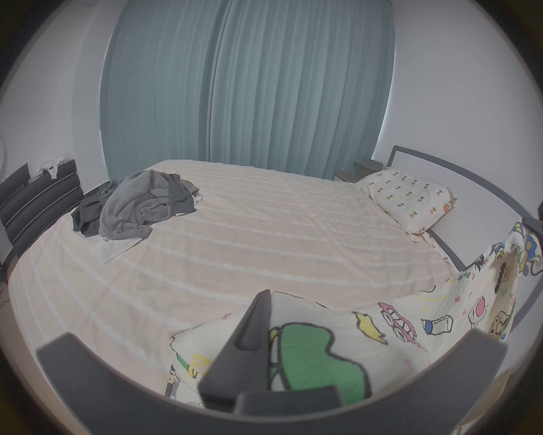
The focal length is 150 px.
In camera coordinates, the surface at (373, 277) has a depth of 34.1 cm.
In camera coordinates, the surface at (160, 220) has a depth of 41.7 cm.
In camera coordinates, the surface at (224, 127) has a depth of 118.4 cm.
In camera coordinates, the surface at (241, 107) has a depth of 109.7 cm.
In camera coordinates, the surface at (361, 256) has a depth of 41.0 cm.
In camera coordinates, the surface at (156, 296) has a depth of 22.4 cm.
